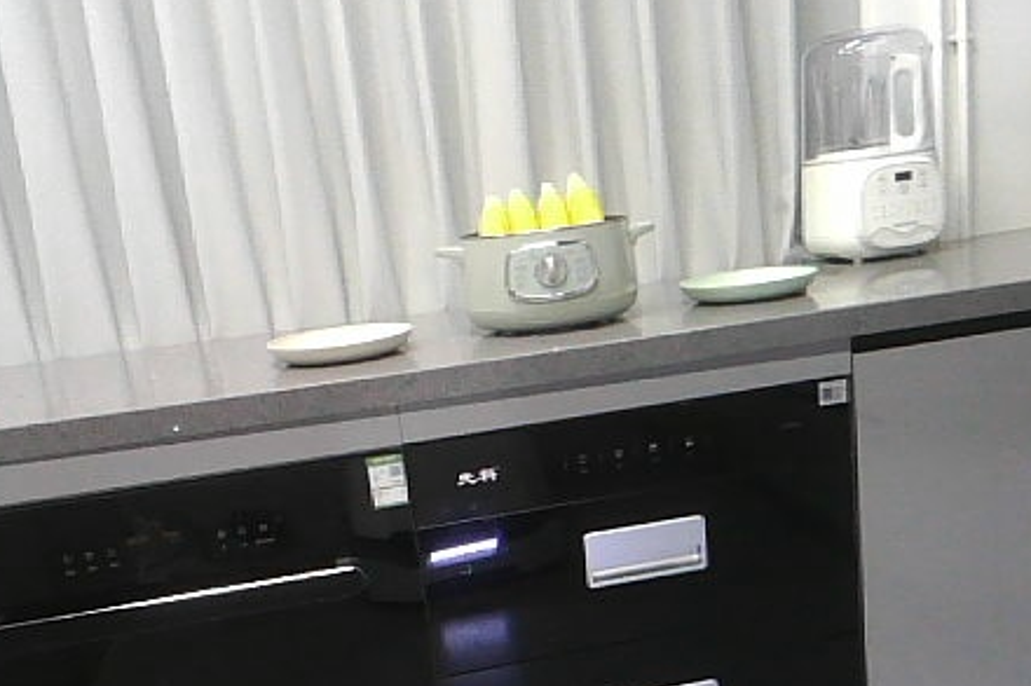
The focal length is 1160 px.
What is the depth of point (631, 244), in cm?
159.4
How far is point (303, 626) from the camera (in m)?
1.444
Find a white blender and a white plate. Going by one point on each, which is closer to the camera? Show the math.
White blender: pixel (872, 174), depth ≈ 187.3 cm
White plate: pixel (750, 284), depth ≈ 158.9 cm
Depths: 158.9 < 187.3
Answer: white plate
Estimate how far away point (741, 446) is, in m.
1.507
